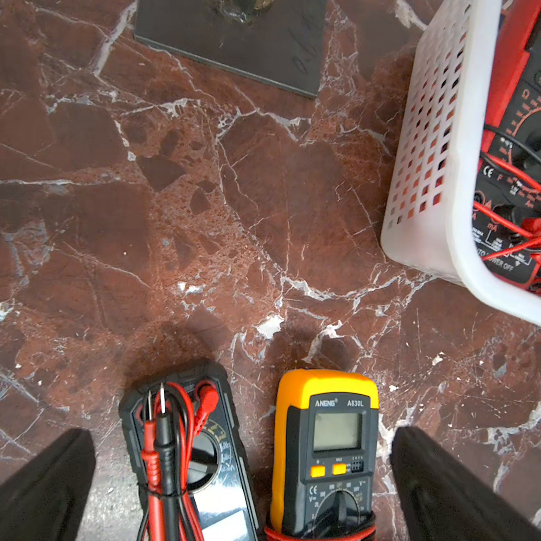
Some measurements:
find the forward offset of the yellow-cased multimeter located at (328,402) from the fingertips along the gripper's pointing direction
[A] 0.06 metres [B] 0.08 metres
[B] 0.08 metres
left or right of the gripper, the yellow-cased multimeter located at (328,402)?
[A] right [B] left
[A] right
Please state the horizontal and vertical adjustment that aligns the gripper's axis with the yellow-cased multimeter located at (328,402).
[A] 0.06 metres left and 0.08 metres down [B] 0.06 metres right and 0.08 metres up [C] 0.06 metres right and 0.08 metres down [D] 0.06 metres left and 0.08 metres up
[C] 0.06 metres right and 0.08 metres down
